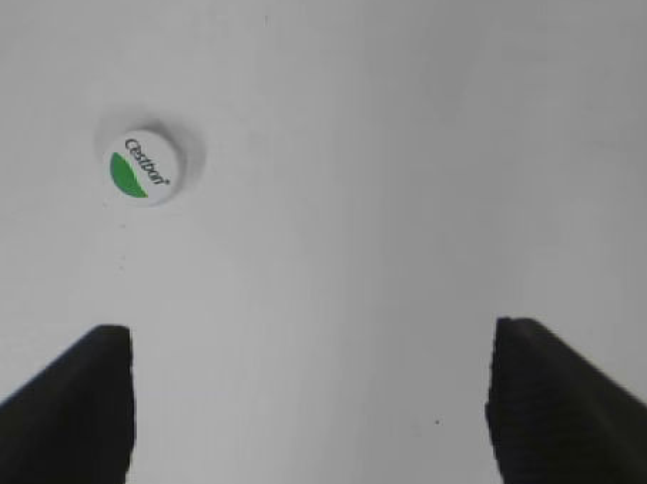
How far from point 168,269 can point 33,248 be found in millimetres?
55

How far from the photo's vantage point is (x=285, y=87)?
27.5cm

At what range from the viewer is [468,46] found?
10.78 inches

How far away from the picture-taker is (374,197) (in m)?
0.282

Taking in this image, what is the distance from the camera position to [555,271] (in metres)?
0.287

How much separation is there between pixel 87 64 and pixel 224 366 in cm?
13.3

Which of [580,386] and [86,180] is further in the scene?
[86,180]

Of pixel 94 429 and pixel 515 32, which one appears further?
pixel 515 32

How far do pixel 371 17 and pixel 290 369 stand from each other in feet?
0.479

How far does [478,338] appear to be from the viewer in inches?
11.46

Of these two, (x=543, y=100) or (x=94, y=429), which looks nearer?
(x=94, y=429)

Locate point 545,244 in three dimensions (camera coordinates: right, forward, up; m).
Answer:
(0.090, 0.286, -0.001)

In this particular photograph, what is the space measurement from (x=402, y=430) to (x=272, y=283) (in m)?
0.083

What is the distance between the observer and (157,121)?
27.7 cm

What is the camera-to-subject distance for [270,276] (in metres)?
0.286

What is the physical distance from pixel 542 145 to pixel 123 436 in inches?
8.50

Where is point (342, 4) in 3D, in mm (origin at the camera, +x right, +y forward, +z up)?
(7, 271, 92)

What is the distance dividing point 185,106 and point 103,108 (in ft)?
0.106

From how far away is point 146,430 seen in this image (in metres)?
0.295

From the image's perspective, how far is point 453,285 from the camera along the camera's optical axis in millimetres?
288

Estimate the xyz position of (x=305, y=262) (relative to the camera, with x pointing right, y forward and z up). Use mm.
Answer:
(-7, 286, -8)
